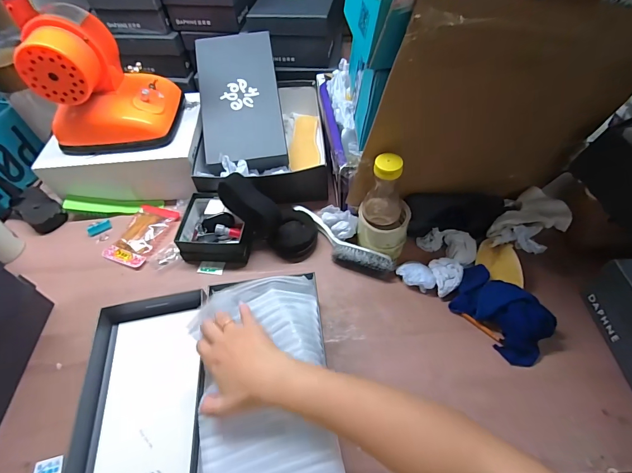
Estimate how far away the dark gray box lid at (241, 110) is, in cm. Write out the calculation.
Endpoints: (245, 33), (260, 171)
Physical size ≈ 28.3 cm
Size in pixels = √((260 − 245)² + (171 − 33)²) = 139 px
Focal length ≈ 340 px
Distance = focal length × physical size ÷ size in pixels = 340 × 28.3 ÷ 139 = 69.2 cm
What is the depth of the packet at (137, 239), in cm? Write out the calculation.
Endpoints: (164, 207), (117, 263)
Physical size ≈ 14.3 cm
Size in pixels = √((164 − 117)² + (263 − 207)²) = 73 px
Distance = focal length × physical size ÷ size in pixels = 340 × 14.3 ÷ 73 = 66.6 cm
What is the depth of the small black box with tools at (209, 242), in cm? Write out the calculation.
Endpoints: (174, 239), (252, 239)
Physical size ≈ 14.6 cm
Size in pixels = 252 − 174 = 78 px
Distance = focal length × physical size ÷ size in pixels = 340 × 14.6 ÷ 78 = 63.6 cm
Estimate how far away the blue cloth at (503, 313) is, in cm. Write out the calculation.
Endpoints: (459, 284), (539, 356)
Physical size ≈ 16.3 cm
Size in pixels = √((539 − 459)² + (356 − 284)²) = 108 px
Distance = focal length × physical size ÷ size in pixels = 340 × 16.3 ÷ 108 = 51.3 cm
